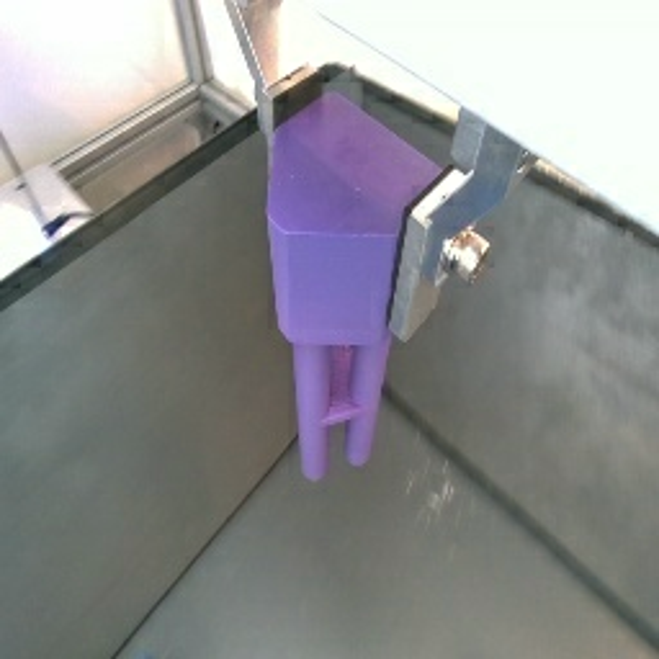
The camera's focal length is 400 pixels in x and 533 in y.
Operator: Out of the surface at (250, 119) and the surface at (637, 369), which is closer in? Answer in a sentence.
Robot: Weighing the surface at (250, 119) against the surface at (637, 369) for camera distance, the nearer is the surface at (637, 369).
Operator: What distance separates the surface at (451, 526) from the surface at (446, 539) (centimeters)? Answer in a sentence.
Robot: Between the surface at (451, 526) and the surface at (446, 539), the distance is 1.1 centimeters.
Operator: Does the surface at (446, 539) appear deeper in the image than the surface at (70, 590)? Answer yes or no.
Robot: yes
